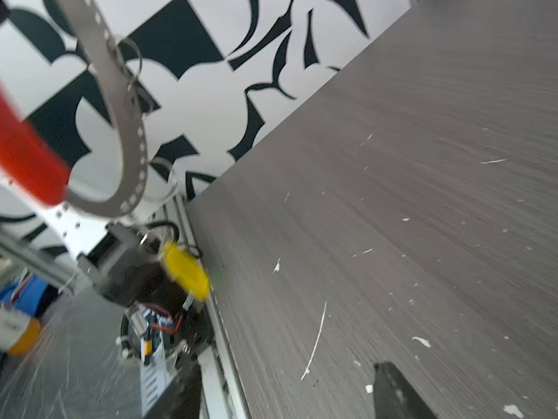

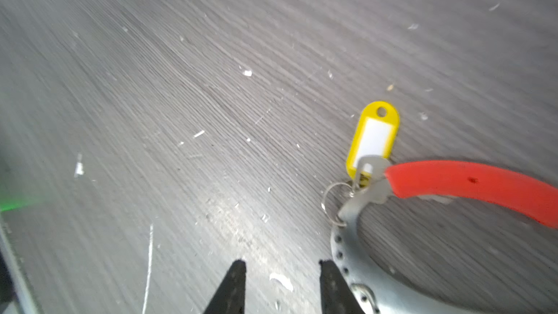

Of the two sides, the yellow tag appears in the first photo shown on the left.
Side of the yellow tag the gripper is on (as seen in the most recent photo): left
